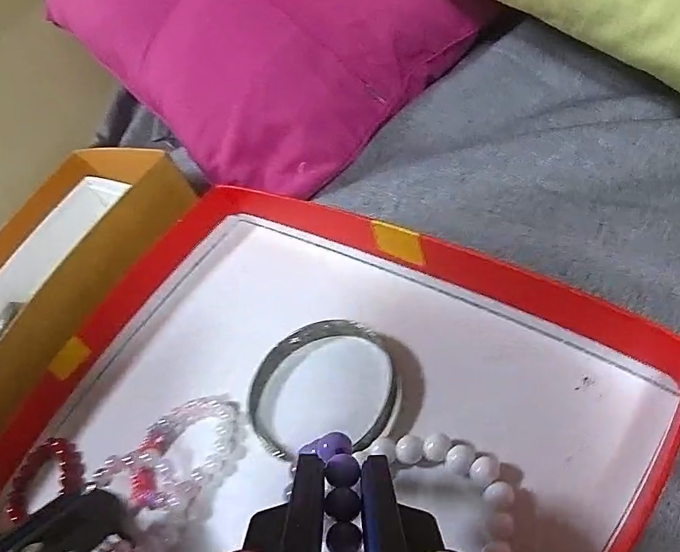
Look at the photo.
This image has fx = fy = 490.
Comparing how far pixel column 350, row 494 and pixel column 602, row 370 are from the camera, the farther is pixel column 602, row 370.
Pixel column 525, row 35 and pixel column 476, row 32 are 4 centimeters apart.
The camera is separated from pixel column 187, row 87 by 31 centimeters.
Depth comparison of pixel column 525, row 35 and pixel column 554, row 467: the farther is pixel column 525, row 35.
